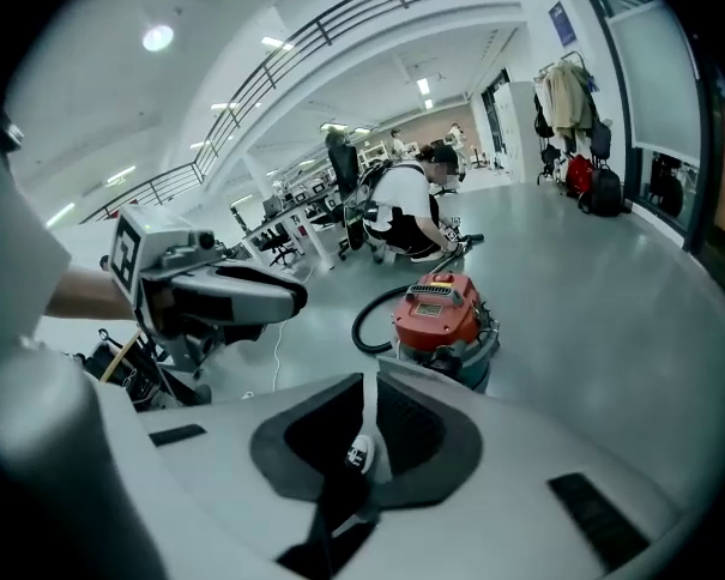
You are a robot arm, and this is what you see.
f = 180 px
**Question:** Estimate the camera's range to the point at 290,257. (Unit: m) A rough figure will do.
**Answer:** About 3.24 m from the camera.

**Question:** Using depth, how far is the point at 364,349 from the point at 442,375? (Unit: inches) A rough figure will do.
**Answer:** Straight line: 26 in.

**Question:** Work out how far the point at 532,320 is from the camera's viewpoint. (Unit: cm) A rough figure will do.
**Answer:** About 66 cm from the camera.

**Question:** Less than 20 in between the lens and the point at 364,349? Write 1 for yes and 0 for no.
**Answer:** 0

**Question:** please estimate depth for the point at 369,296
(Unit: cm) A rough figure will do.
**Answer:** The camera is 134 cm from the point at 369,296.

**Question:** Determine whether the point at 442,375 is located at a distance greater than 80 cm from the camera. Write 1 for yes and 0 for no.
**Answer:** 0

